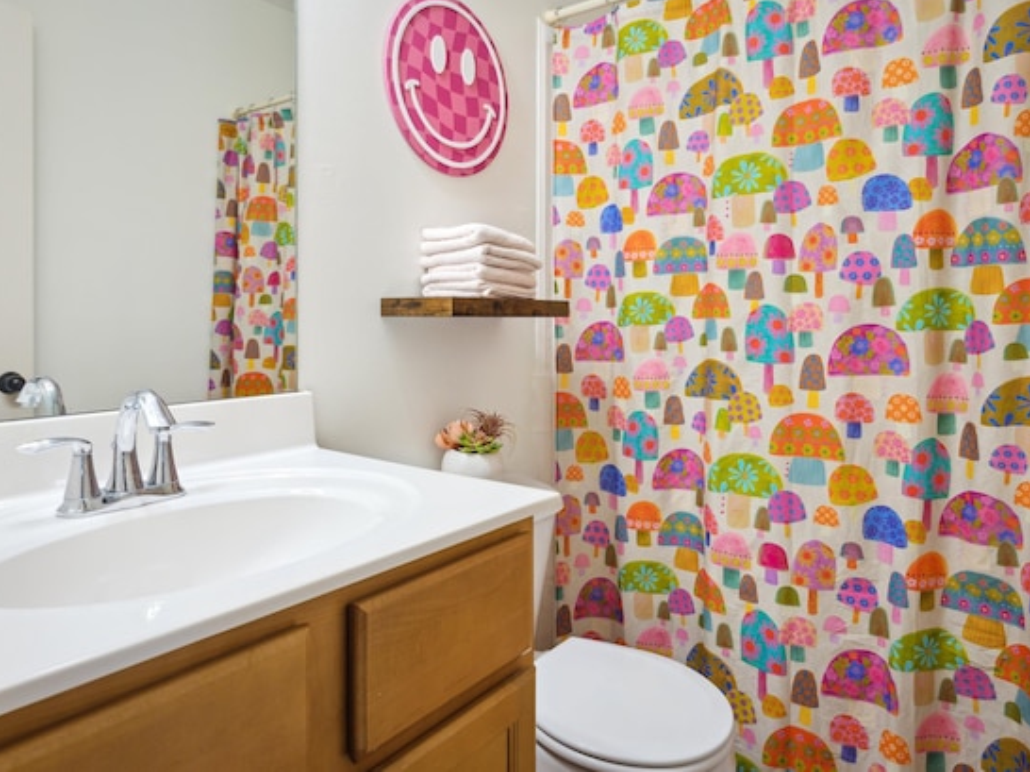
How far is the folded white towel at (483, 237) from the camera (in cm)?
144.4
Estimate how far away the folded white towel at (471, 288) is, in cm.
142.3
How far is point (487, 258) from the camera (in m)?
1.44
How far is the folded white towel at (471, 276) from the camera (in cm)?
143.2
